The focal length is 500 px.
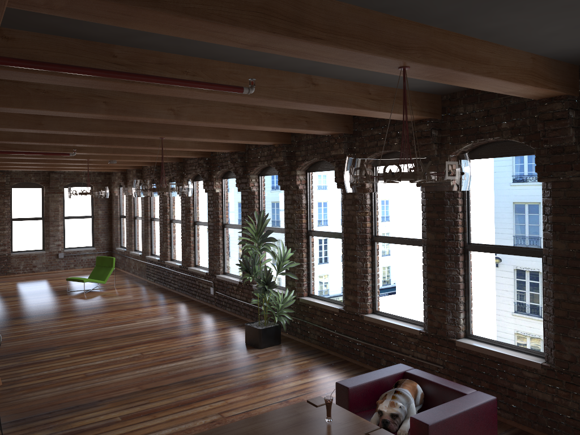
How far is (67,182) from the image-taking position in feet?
52.6

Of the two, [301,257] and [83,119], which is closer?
[83,119]

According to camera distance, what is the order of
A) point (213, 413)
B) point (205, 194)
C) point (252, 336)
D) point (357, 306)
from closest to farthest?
point (213, 413) → point (357, 306) → point (252, 336) → point (205, 194)

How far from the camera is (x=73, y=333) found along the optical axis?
8598 mm

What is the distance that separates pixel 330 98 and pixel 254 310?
17.8 feet

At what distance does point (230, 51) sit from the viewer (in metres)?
3.76

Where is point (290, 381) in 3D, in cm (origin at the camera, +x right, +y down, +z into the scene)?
(1, 232, 621)

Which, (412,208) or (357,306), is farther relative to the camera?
(357,306)

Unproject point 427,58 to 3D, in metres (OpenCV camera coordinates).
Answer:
(0.89, -0.88, 3.24)

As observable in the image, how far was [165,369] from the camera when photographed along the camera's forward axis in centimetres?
673

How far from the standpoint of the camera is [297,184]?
7896mm

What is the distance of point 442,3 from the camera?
9.47 feet

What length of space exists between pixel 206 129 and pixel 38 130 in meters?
2.16

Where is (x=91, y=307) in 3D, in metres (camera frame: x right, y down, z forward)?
(-4.21, 2.40, 10.64)

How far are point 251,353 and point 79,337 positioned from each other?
3104 millimetres

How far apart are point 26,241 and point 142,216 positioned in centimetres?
428

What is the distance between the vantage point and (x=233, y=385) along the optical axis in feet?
20.0

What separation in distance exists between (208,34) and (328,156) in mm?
4784

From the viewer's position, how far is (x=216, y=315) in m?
9.71

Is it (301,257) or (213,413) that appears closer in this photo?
(213,413)

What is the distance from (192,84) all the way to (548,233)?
11.6ft

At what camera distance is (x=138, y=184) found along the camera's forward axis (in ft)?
21.7

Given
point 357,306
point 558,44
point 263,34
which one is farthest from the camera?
point 357,306
